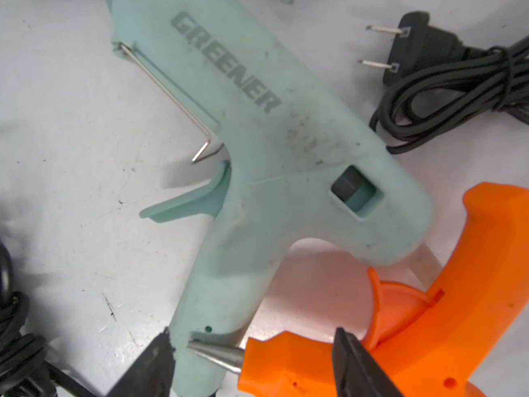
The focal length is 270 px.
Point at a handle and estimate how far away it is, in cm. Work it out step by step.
Location: (242, 252)
Opposite edges: (187, 282), (253, 315)
Span in the image = √((253 - 187)² + (315 - 282)²) = 74 px
True span ≈ 3.2 cm
Distance = focal length × true span / span in the image = 270 × 3.2 / 74 = 11.7 cm
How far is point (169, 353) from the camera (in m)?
0.090
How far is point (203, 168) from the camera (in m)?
0.139
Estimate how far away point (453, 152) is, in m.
0.129
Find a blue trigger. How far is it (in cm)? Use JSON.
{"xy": [204, 200], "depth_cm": 11.8}
